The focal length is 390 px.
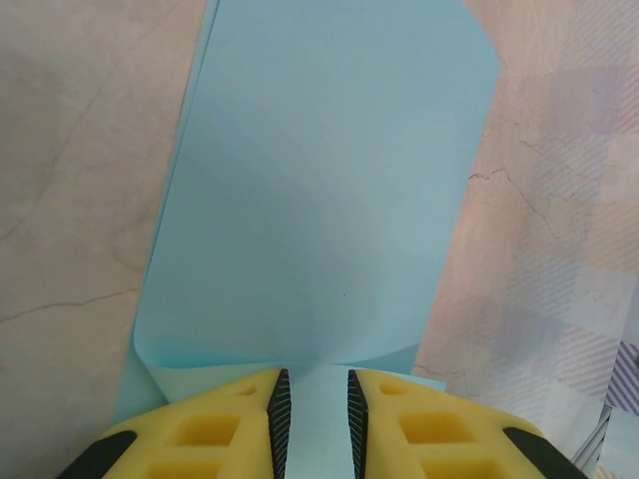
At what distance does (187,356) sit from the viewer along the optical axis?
0.075 m

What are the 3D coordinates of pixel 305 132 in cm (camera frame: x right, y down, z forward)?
(-0.2, -2.3, 8.3)

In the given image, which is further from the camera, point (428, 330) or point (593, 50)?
point (593, 50)

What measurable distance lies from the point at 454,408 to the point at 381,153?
0.062 m

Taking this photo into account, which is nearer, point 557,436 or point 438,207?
point 438,207

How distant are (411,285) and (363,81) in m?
0.064

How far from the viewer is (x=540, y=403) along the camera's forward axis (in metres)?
0.263

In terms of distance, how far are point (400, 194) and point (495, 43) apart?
65mm

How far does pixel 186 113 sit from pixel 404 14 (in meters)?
0.064

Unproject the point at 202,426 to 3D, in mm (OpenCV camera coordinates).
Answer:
(-20, 33, 70)

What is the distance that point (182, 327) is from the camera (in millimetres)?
73

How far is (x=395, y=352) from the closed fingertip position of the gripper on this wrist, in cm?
4.1

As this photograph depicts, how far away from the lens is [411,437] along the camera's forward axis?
70 mm

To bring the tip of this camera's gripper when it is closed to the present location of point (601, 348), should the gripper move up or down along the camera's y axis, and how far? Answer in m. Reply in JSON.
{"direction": "down", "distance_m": 0.070}

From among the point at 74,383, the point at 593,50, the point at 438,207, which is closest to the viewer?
the point at 74,383

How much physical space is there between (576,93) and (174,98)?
0.201 metres

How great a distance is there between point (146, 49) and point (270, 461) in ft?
0.244

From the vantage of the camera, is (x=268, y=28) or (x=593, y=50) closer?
(x=268, y=28)

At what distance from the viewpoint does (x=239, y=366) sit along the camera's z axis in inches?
3.30

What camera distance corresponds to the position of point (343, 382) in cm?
11.0

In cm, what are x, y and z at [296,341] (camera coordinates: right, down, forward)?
(-0.4, 2.4, 9.4)

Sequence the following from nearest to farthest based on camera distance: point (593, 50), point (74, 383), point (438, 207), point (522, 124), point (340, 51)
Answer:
point (74, 383), point (340, 51), point (438, 207), point (522, 124), point (593, 50)

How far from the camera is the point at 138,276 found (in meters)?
0.066

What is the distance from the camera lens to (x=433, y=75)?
109 mm

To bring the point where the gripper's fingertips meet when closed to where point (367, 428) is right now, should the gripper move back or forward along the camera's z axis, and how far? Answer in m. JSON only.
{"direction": "back", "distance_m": 0.020}

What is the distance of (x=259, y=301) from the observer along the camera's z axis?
84 mm

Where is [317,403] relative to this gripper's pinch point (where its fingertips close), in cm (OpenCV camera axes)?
(0.0, 0.8, 1.1)
